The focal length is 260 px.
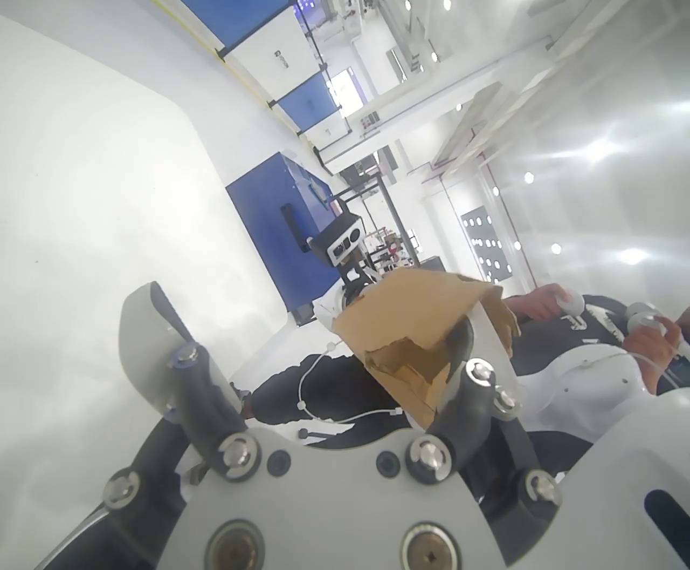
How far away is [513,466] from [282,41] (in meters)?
4.769

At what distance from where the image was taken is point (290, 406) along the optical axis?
0.923 meters

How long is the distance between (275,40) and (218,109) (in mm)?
1760

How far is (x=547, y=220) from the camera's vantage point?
5.297 meters

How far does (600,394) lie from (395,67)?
7.271m

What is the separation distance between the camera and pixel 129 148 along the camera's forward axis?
1.339 ft

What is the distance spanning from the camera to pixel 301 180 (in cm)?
77.6

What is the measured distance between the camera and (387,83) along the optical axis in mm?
5664

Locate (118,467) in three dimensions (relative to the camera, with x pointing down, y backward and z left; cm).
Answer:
(17.6, -23.0, 20.9)

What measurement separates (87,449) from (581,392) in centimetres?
58.8

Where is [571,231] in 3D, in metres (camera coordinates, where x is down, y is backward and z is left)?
(-1.050, -4.853, -4.674)

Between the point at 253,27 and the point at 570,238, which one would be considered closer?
the point at 253,27

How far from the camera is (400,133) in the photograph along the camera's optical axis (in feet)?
18.038

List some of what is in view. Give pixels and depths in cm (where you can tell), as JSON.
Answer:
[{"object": "table", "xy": [80, 188], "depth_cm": 30.6}, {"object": "blue cabinet", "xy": [281, 215], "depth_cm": 69.1}, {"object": "carton", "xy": [415, 317]}]

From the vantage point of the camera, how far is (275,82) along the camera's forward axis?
13.038 ft

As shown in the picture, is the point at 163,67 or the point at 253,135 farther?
the point at 253,135

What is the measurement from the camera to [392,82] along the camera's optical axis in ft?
18.487

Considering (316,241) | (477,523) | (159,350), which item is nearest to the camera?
(477,523)
